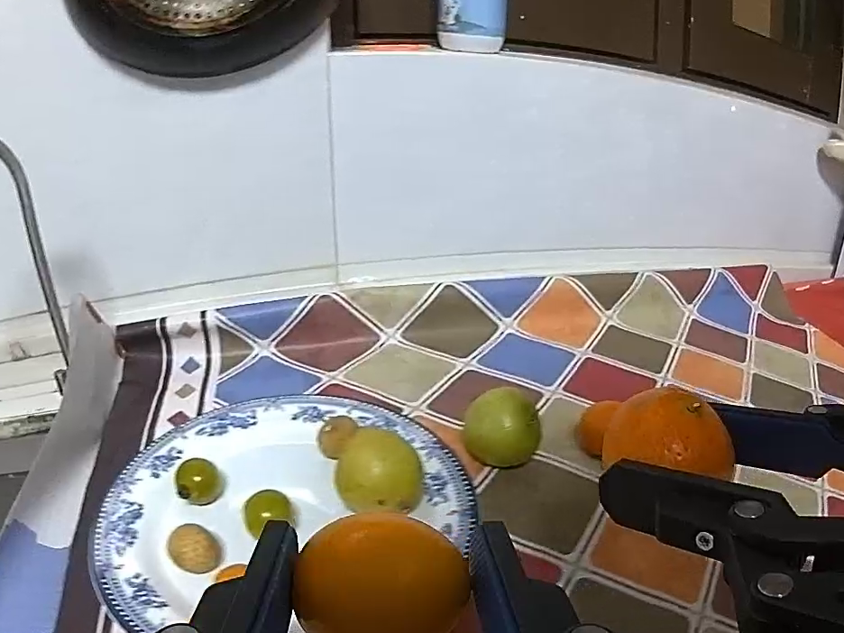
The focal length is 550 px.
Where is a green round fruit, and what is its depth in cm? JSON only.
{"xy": [502, 422], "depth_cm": 32.5}
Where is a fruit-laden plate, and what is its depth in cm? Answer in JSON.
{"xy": [261, 443], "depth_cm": 36.3}
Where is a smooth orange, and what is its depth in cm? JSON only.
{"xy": [381, 585], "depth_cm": 10.3}
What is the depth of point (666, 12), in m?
0.452
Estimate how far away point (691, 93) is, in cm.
44.8
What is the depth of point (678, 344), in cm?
48.2
